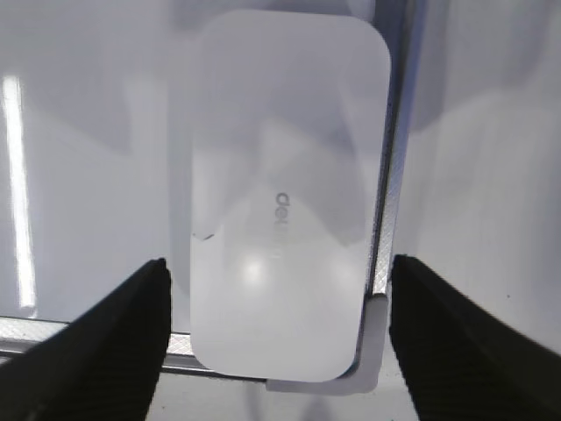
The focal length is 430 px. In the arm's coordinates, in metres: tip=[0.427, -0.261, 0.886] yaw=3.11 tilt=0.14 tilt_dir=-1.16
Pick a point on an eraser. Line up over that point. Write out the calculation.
Eraser: at (285, 202)
Going straight down, the gripper lands at: (281, 244)
Offset right in the picture ≈ 0.002 m
Offset up in the picture ≈ 0.015 m
Picture right, in the arm's axes = (cos(yaw), sin(yaw)) = (cos(3.11), sin(3.11)) = (-1.000, 0.032)
Picture up, in the arm's axes = (-sin(yaw), cos(yaw)) = (-0.032, -1.000)
Move = offset right × picture right + offset up × picture up = 0.002 × (-1.000, 0.032) + 0.015 × (-0.032, -1.000) = (-0.002, -0.015) m
Goal = tip + move = (0.427, -0.261) + (-0.002, -0.015) = (0.425, -0.276) m
Length of the move = √((-0.002)² + (-0.015)²) = 0.015 m
Lined up before moving (within 0.02 m)? 0.015 < 0.02, so yes
